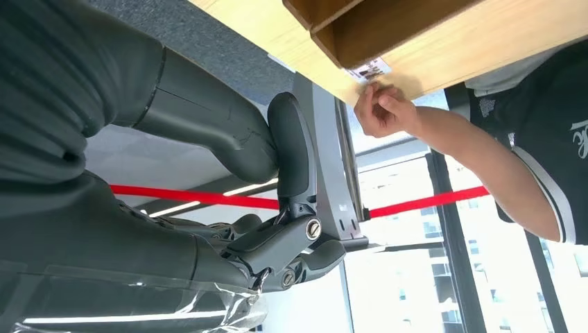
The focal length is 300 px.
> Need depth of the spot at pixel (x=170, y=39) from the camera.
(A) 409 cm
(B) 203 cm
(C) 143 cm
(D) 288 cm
C
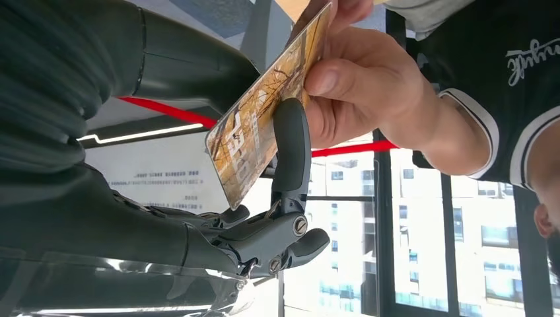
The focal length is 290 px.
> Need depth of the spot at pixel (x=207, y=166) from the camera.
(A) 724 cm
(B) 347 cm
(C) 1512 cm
B
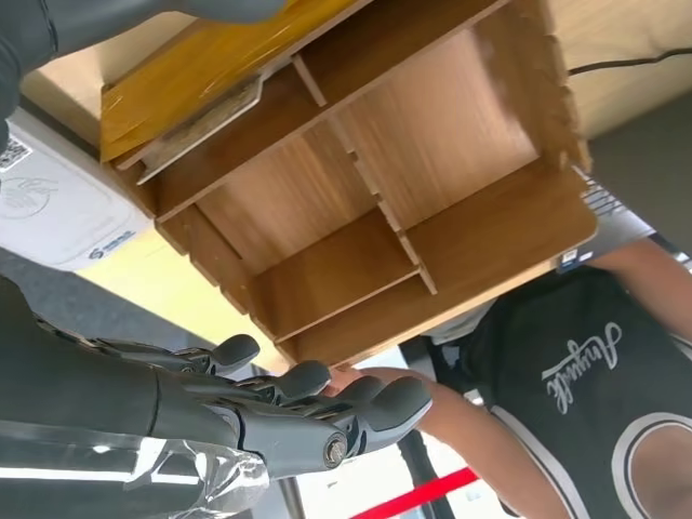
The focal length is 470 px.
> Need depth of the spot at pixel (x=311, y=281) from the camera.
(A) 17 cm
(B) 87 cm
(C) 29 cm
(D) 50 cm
C
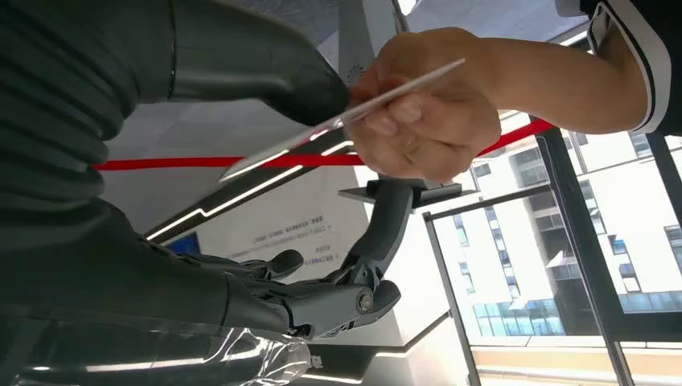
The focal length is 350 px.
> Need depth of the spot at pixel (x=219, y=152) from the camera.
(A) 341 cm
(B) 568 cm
A
